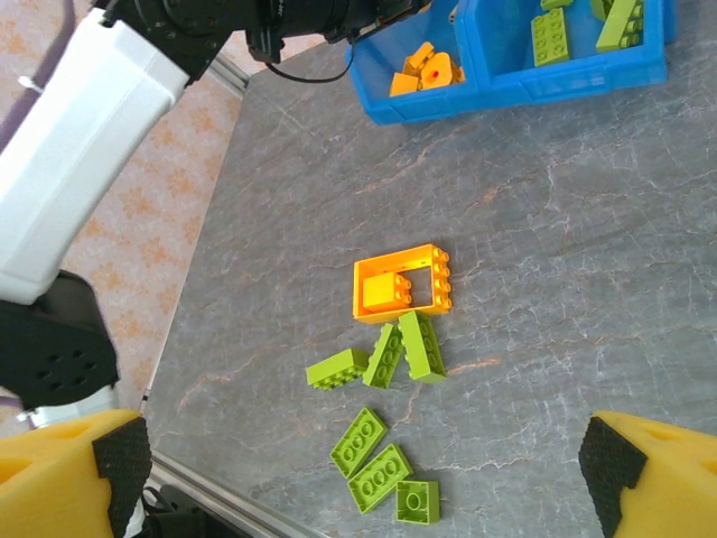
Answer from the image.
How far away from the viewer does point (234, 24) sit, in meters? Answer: 0.274 m
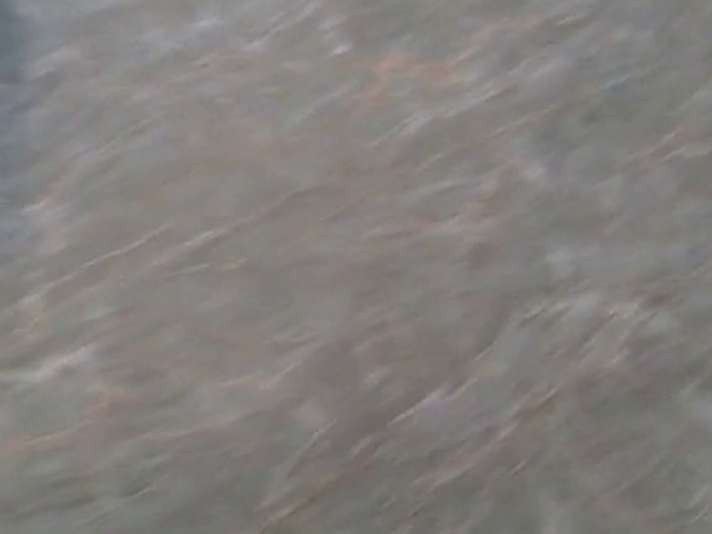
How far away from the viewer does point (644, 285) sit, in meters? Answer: 0.312 m
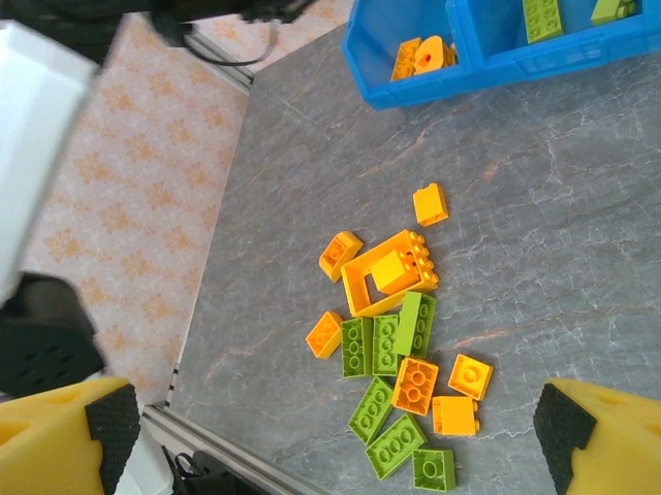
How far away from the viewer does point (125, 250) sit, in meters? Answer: 0.750 m
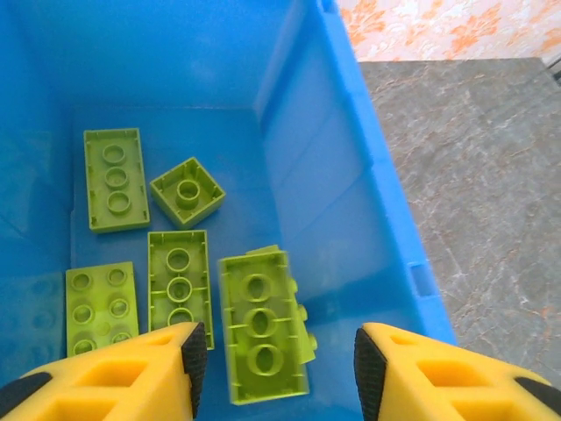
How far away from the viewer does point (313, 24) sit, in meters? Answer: 0.173 m
